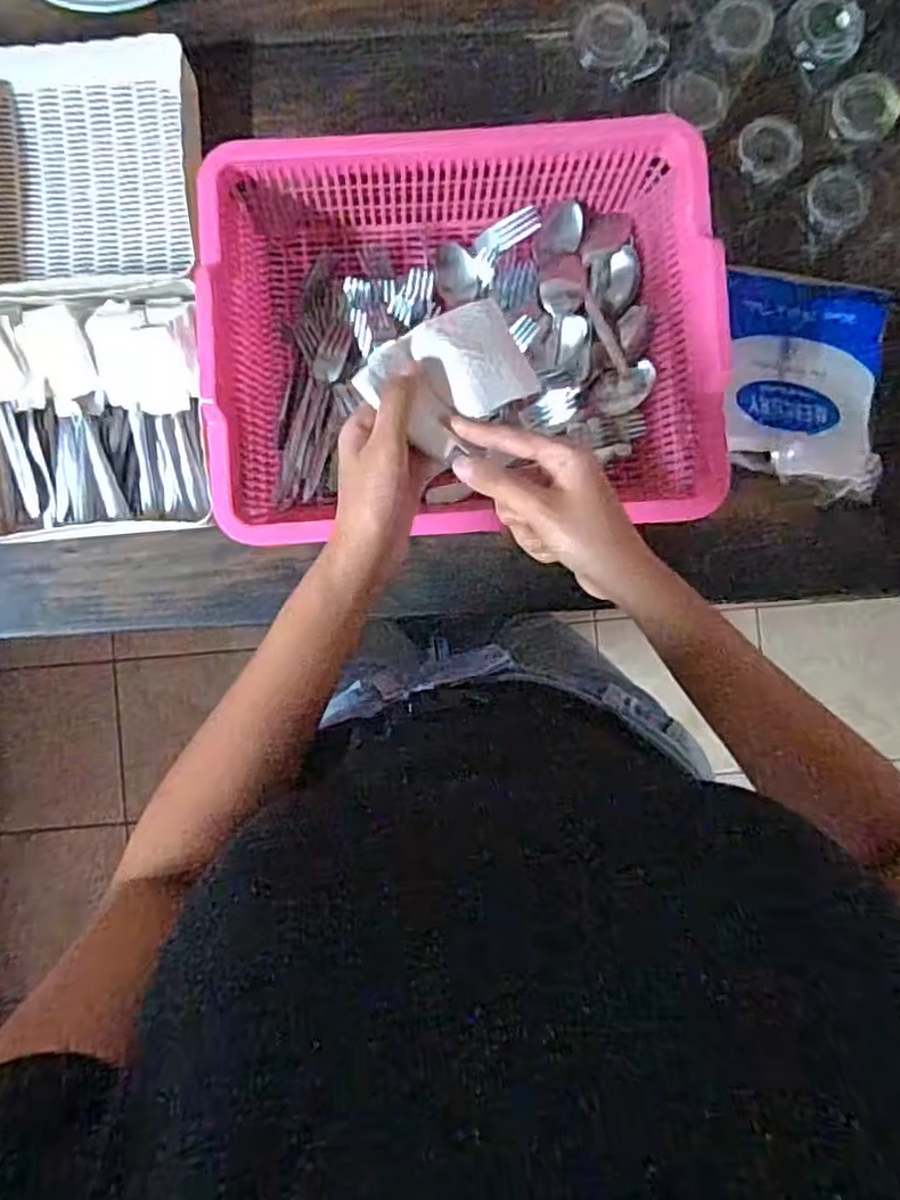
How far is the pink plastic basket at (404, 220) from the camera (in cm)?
60.3
